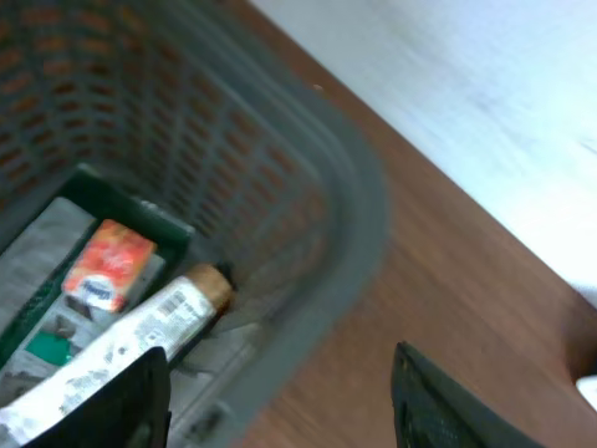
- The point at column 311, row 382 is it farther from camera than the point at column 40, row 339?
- Yep.
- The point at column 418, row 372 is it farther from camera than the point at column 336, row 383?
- Nope.
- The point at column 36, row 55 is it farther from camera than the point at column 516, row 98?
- Nope.
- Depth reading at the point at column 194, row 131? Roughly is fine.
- Approx. 293 mm.
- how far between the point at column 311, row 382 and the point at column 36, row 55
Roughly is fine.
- Approx. 403 mm.
